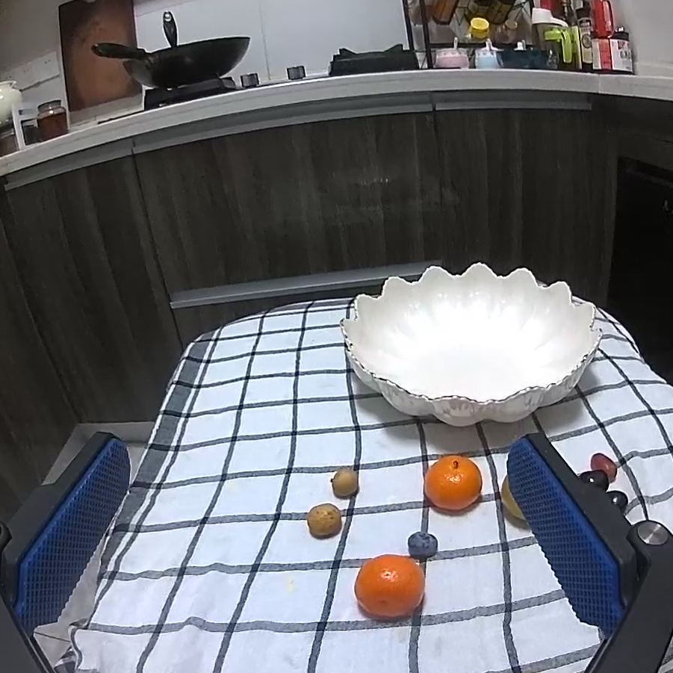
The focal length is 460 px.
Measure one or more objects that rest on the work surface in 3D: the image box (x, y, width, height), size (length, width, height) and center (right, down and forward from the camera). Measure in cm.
- small brown longan: [306, 503, 36, 35]; [2.5, 1.7, 1.8]; [-0.8, 14.5, 33.7] cm

